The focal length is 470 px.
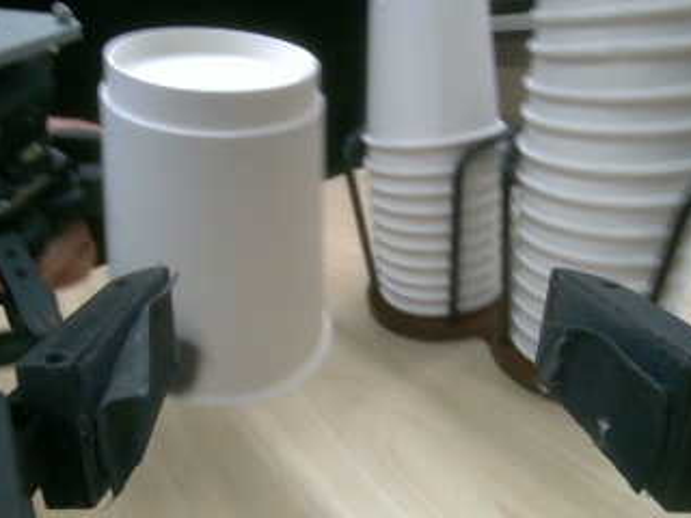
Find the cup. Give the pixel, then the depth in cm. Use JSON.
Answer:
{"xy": [212, 216], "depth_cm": 12.7}

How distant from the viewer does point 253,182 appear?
0.127m

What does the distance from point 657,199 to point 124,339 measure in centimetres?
21.6

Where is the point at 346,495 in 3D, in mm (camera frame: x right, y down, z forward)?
(0, 115, 227)

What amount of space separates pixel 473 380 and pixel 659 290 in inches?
4.27

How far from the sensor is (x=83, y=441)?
0.061 m

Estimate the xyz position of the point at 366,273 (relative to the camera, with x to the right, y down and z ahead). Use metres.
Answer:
(0.017, 0.012, 0.408)

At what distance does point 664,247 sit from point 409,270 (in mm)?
139

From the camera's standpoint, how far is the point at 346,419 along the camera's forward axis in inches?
10.58

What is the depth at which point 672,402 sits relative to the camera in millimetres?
67

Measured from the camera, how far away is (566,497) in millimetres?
215

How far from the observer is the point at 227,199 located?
4.96 inches

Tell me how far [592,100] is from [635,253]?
0.235ft

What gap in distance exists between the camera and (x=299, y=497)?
0.751 ft

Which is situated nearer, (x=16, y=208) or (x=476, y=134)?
(x=16, y=208)

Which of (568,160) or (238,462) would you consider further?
(238,462)

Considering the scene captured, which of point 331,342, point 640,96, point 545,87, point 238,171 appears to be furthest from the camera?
point 331,342

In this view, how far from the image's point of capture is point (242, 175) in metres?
0.125
